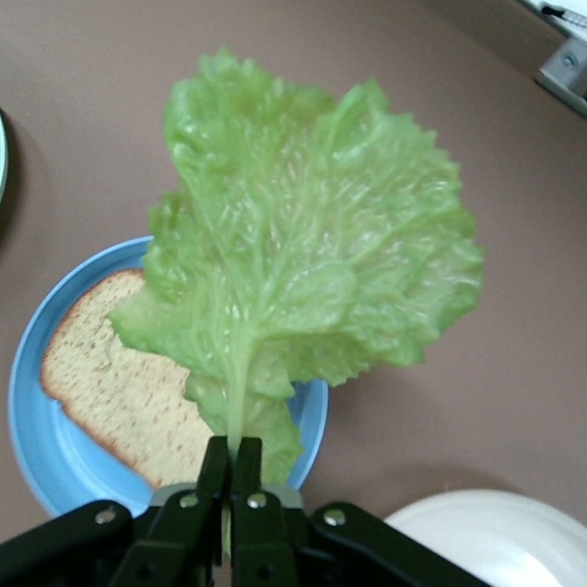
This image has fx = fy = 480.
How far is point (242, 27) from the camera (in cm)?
36.8
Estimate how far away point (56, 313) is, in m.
0.310
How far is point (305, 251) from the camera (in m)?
0.146
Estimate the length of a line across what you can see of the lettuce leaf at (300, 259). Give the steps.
Actual size ≈ 11.4 cm
Opposite edges: (165, 124), (405, 365)
Size in pixels = sqrt((405 - 165)^2 + (365 - 124)^2) = 340 px
